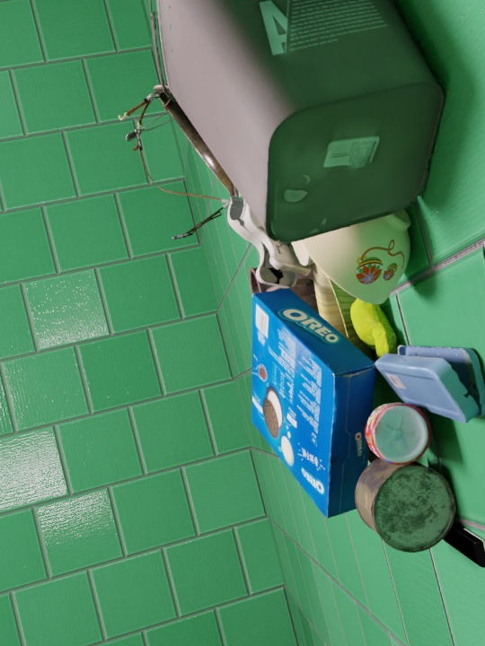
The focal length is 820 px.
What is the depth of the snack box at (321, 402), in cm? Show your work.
Opposite edges: (257, 293), (352, 509)
True size ≈ 29.0 cm
Apparent size = √((352 − 257)² + (509 − 293)²) = 236 px
Distance from the camera = focal length × true size ÷ apparent size = 820 × 29.0 ÷ 236 = 100.8 cm
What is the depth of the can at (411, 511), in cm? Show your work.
Opposite edges: (355, 505), (456, 505)
True size ≈ 10.7 cm
Apparent size = 456 − 355 = 101 px
Distance from the camera = focal length × true size ÷ apparent size = 820 × 10.7 ÷ 101 = 86.9 cm
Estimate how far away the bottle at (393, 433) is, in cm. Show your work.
Opposite edges: (364, 433), (430, 433)
True size ≈ 6.9 cm
Apparent size = 430 − 364 = 66 px
Distance from the camera = focal length × true size ÷ apparent size = 820 × 6.9 ÷ 66 = 85.7 cm
